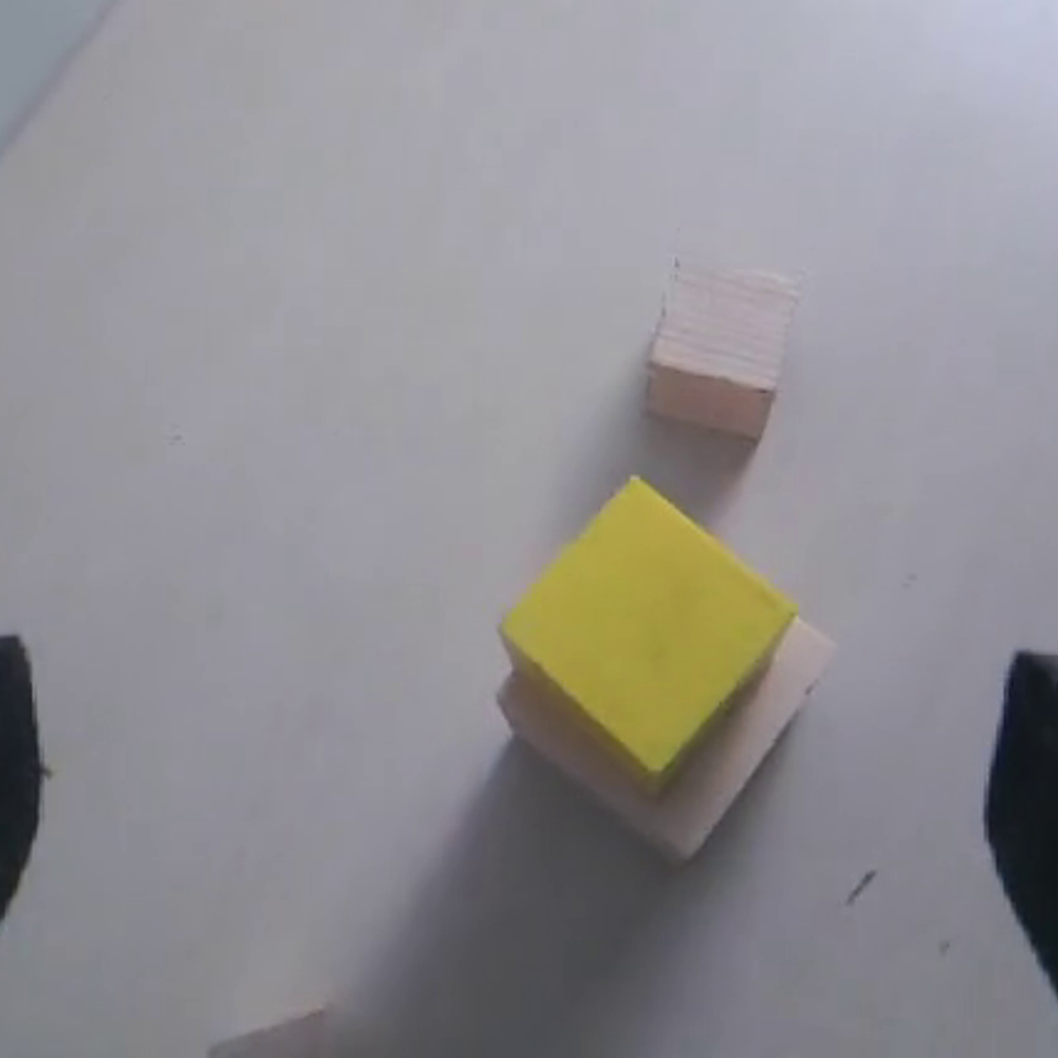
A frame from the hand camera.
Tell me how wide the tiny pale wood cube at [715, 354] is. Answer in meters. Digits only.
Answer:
0.049
